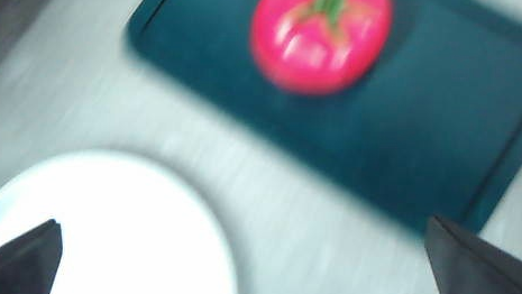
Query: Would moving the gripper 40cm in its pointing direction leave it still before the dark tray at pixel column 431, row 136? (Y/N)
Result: N.
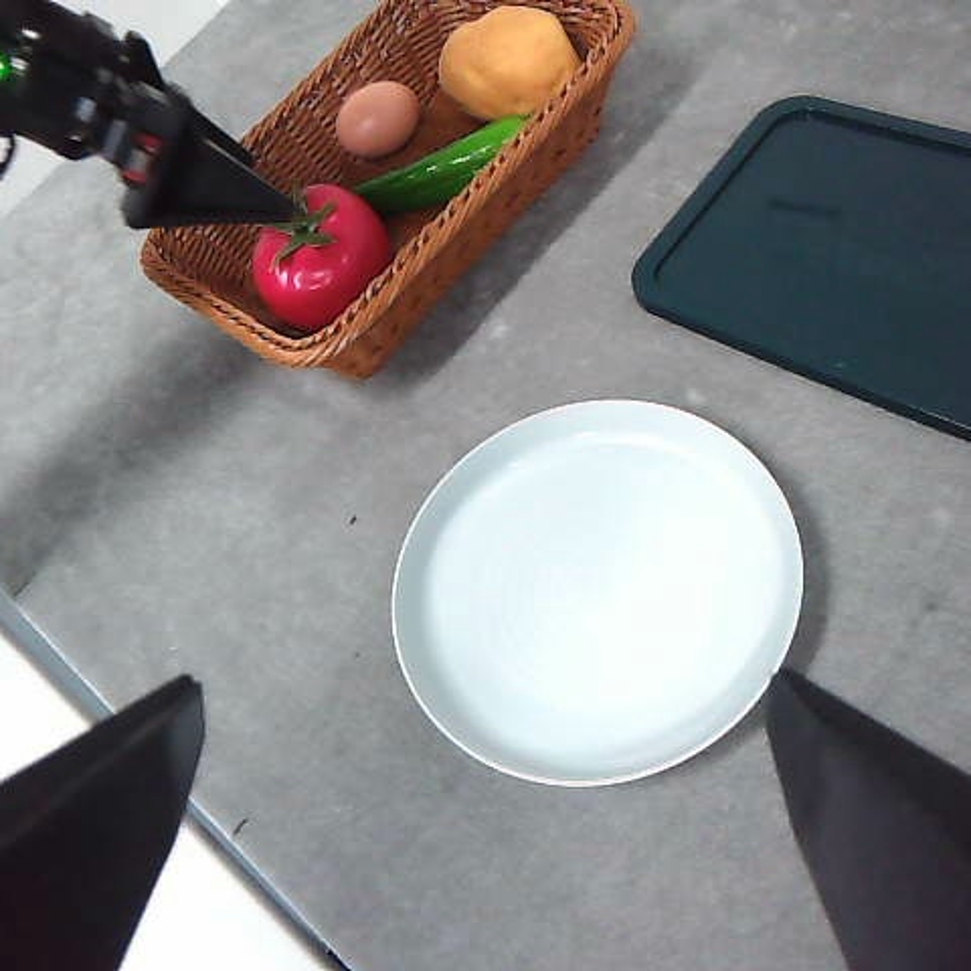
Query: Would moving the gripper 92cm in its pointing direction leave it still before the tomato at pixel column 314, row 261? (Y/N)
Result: N.
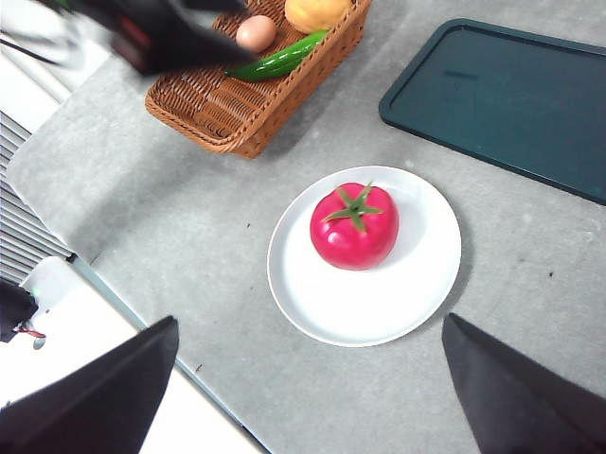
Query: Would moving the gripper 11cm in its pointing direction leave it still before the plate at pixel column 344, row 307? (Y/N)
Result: Y.
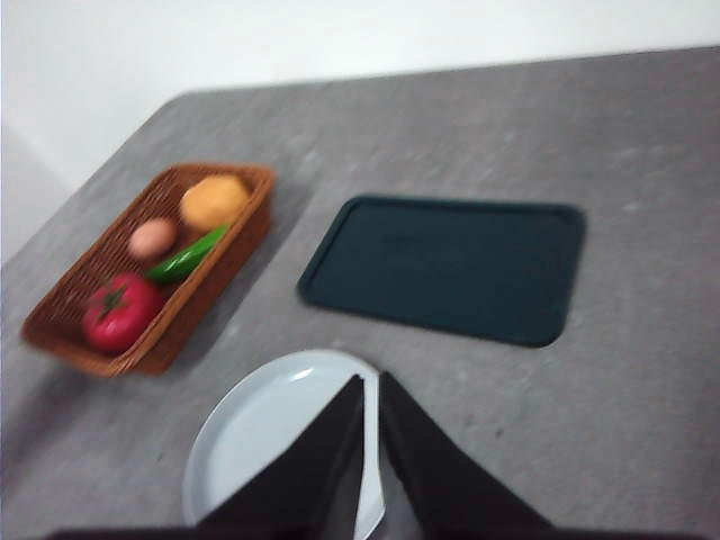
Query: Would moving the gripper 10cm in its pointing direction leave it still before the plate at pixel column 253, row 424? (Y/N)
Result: Y.
